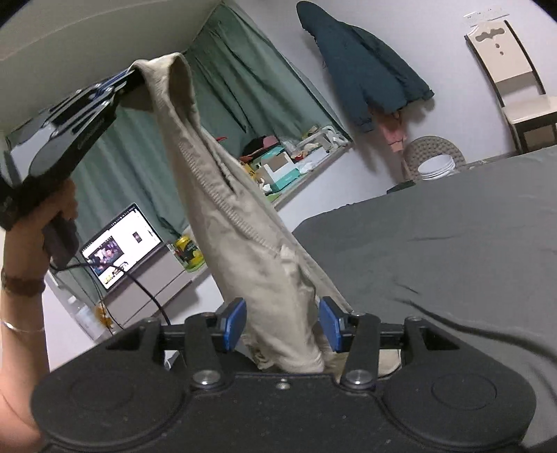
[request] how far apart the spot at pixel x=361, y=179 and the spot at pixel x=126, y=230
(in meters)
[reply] 1.35 m
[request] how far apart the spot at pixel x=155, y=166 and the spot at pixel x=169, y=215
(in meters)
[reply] 0.31 m
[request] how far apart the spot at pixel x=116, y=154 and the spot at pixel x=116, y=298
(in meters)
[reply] 1.01 m
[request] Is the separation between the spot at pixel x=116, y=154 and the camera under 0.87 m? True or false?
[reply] False
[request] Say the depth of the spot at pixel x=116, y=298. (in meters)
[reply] 0.65 m
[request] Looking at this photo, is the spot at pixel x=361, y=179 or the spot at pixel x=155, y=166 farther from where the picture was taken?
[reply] The spot at pixel x=361, y=179
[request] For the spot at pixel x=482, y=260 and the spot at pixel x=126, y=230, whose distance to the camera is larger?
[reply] The spot at pixel x=126, y=230
